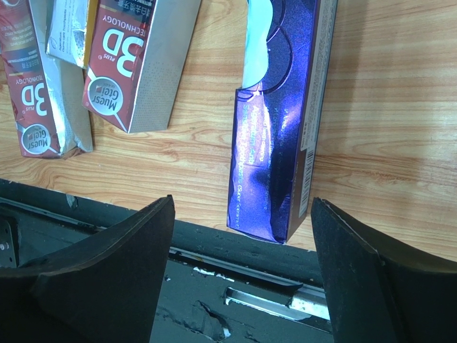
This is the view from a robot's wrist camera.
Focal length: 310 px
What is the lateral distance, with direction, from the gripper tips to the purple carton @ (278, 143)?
0.7 inches right
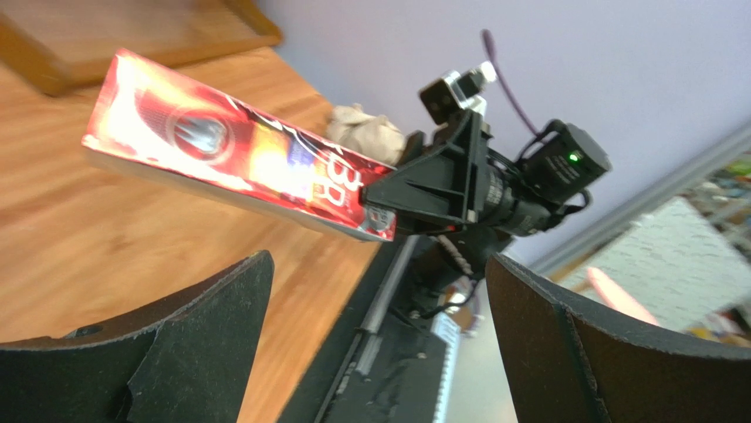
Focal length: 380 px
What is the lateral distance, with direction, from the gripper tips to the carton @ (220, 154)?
3.6 inches left
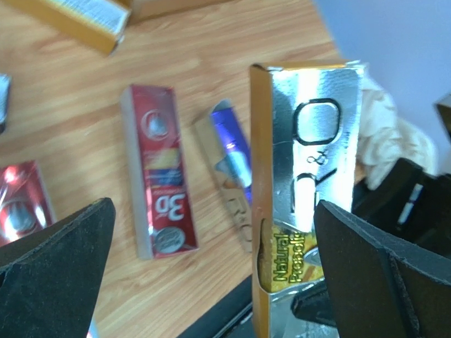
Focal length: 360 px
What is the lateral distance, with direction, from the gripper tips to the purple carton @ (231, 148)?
0.7 inches right
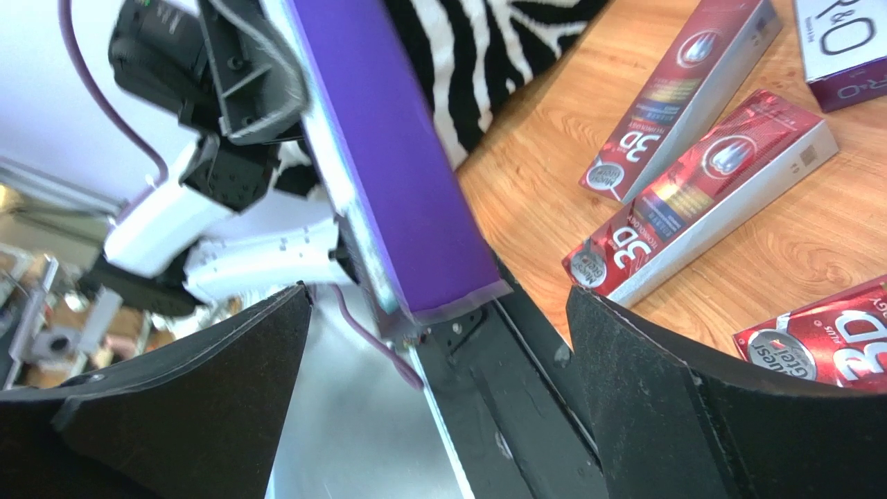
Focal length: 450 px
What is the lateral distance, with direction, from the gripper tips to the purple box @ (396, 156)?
0.5 inches left
